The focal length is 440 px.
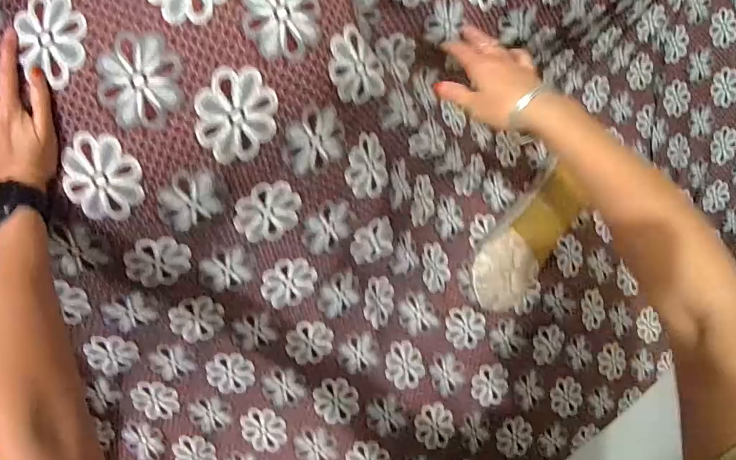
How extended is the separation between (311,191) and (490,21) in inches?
13.93

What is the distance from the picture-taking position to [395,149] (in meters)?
0.608

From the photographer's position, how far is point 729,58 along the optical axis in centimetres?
69.5

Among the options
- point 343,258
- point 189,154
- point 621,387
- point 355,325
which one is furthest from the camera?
point 621,387

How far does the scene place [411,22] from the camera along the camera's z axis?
497 mm

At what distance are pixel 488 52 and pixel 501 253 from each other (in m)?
0.437

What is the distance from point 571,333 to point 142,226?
0.826m

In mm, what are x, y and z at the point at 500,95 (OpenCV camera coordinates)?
(118, -118, 366)

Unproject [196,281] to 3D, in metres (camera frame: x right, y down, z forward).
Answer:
(-0.217, 0.069, 0.526)

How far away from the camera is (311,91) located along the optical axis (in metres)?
0.404

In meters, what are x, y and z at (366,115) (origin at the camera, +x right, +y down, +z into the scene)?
(-0.002, -0.132, 0.497)

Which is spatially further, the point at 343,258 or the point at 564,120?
the point at 343,258

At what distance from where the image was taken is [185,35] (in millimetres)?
327

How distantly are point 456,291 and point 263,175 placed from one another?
1.625 feet

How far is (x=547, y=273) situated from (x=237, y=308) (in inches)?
23.96

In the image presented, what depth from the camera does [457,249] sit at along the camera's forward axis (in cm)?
82.6

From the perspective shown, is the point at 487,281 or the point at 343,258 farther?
the point at 487,281

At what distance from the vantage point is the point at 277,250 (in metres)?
0.547

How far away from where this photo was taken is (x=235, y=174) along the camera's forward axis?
423 millimetres

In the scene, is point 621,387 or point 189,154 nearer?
point 189,154

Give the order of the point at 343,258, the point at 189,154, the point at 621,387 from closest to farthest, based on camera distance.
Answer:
the point at 189,154 < the point at 343,258 < the point at 621,387

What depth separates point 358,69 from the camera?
0.433m

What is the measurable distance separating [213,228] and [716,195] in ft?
3.693
